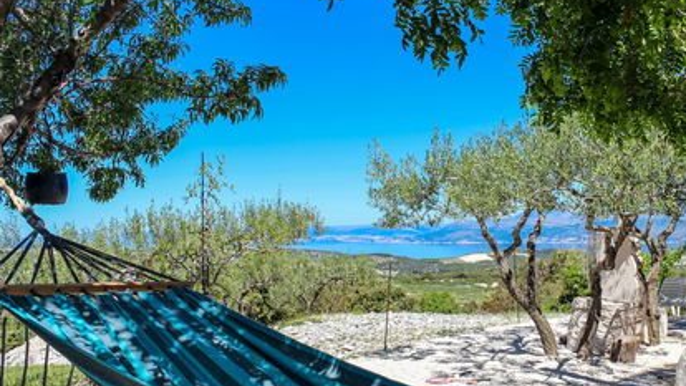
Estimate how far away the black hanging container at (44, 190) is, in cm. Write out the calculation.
Edges: (25, 188), (68, 188)
True size ~ 30.5 cm
Apparent size = 68 - 25 = 43 px
Focal length ~ 660 px
Depth = focal length * true size / apparent size = 660 * 30.5 / 43 = 468.1 cm
